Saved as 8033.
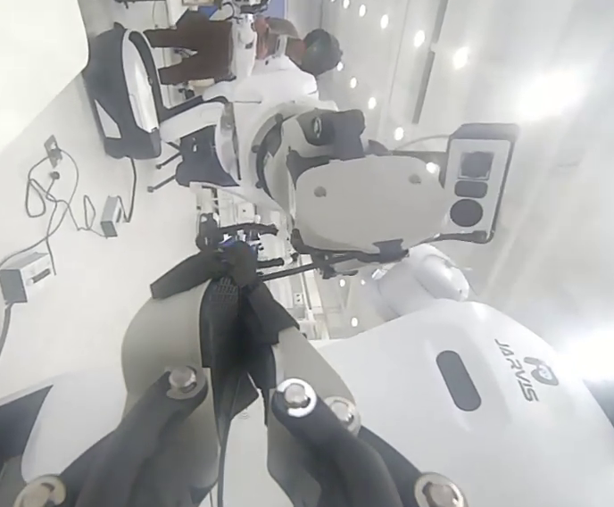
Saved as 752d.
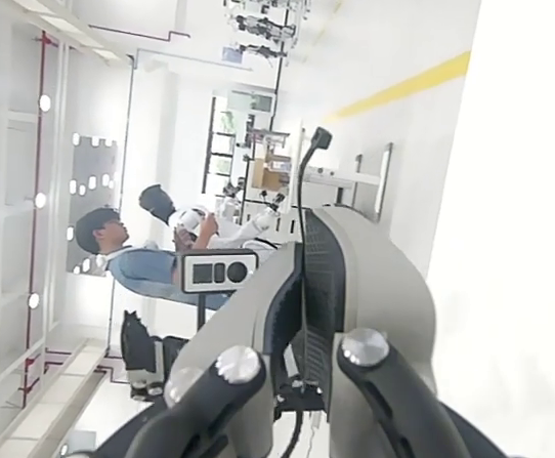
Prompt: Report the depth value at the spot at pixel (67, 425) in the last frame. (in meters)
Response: 6.37

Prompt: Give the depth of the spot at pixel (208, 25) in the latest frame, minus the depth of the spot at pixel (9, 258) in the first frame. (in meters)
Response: 5.67

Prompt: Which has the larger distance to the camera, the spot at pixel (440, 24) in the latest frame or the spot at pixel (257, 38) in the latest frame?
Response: spot at pixel (257, 38) in the latest frame

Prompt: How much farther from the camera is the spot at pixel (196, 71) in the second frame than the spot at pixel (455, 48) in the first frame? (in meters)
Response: 1.73

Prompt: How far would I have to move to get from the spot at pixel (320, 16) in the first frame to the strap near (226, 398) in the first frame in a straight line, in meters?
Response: 7.40

